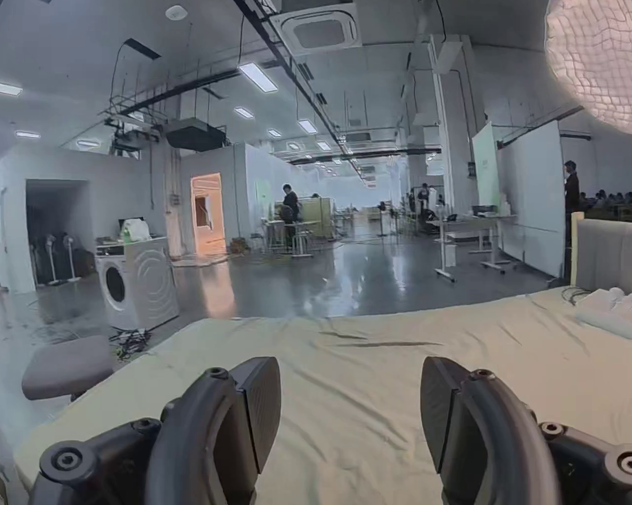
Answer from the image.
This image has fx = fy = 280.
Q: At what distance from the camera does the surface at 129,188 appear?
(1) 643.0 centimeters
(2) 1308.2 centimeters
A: 1
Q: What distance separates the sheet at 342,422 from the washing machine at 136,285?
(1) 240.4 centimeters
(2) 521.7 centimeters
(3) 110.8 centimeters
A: 1
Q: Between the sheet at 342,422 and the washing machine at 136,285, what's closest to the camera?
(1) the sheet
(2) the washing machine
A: 1
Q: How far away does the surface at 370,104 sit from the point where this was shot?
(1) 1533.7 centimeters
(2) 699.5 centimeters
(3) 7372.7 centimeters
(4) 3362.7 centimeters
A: 2
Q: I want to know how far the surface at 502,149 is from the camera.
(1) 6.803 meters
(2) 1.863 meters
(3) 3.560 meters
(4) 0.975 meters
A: 3
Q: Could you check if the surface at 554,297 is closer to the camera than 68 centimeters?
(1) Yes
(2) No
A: 2
